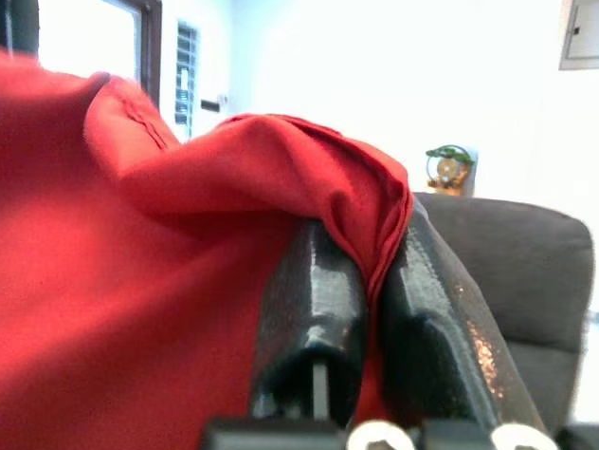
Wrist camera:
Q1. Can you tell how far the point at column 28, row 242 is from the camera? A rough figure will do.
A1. 11 centimetres

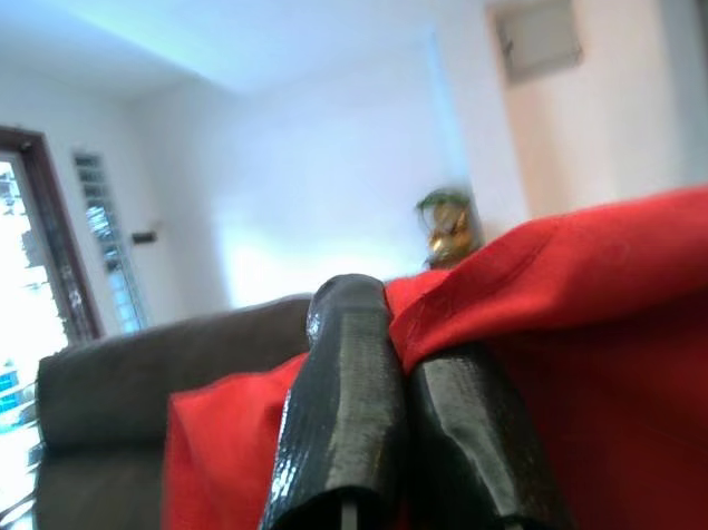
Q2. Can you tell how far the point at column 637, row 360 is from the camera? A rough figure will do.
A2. 7 centimetres

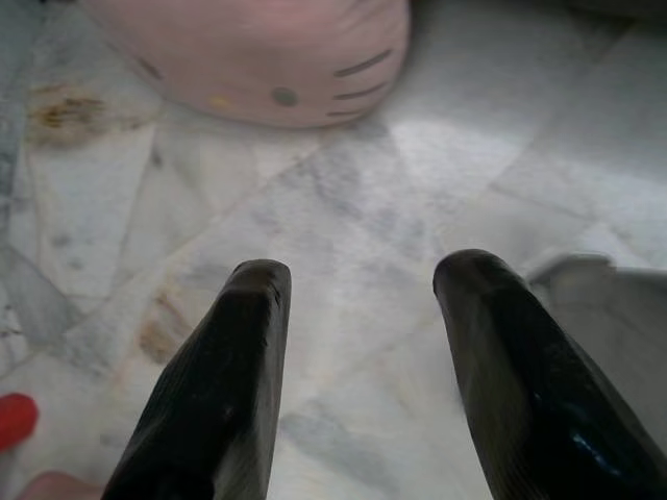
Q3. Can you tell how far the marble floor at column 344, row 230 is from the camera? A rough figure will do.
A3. 66 centimetres

